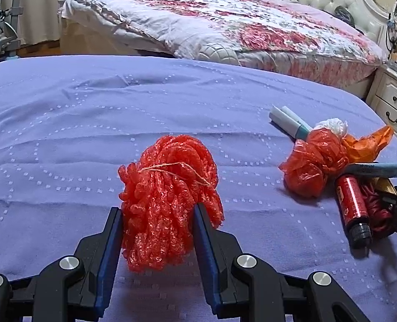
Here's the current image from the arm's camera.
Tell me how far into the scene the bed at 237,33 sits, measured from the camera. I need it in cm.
~61.6 centimeters
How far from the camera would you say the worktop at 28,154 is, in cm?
~19.7 centimeters
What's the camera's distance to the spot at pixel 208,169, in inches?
~5.5 inches
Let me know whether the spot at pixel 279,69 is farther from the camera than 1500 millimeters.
nope
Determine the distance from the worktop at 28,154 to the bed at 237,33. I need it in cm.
~59.5 centimeters
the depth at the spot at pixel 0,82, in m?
~0.300 meters
